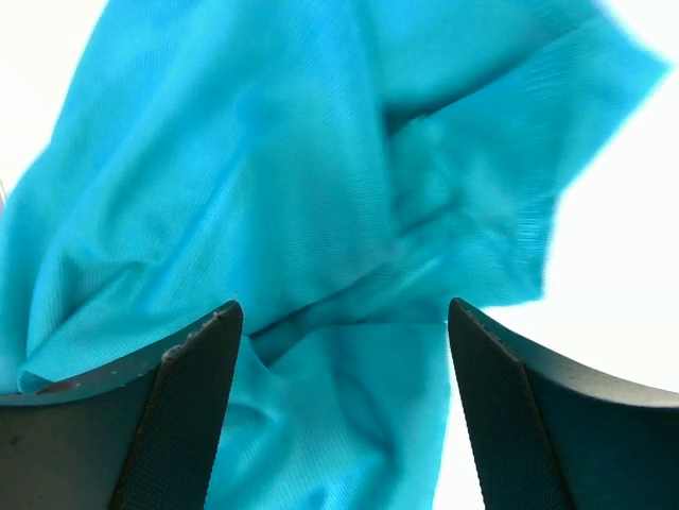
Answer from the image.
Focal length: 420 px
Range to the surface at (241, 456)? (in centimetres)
I'd estimate 14.6 cm.
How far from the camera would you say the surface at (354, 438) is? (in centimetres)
It's 15.3 cm away.
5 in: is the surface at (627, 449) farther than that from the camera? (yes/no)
No.
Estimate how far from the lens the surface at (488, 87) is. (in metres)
It's 0.157 m away.
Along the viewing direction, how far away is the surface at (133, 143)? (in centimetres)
Estimated at 17.5 cm.
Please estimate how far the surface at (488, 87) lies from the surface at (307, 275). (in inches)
Around 4.1 in, point to point.
